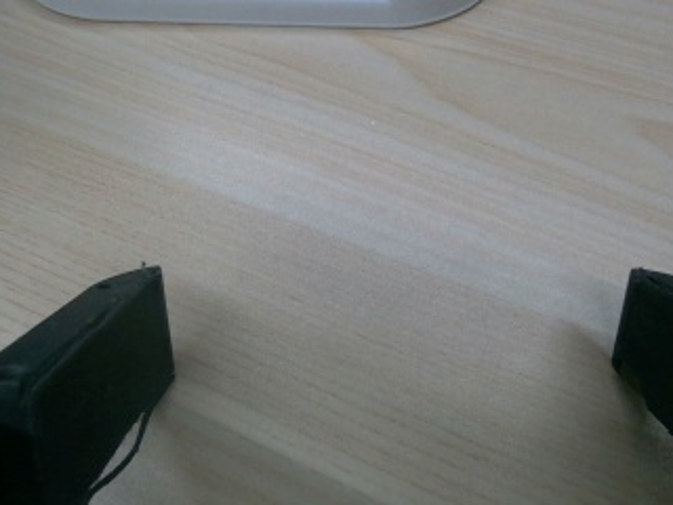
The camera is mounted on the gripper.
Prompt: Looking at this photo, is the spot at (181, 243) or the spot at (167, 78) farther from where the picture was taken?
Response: The spot at (167, 78)

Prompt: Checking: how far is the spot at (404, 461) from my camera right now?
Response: Approx. 89 millimeters

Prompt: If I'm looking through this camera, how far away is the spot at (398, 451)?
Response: Approx. 90 millimeters

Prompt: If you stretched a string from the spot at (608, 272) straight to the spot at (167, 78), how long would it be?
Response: Approx. 133 millimeters

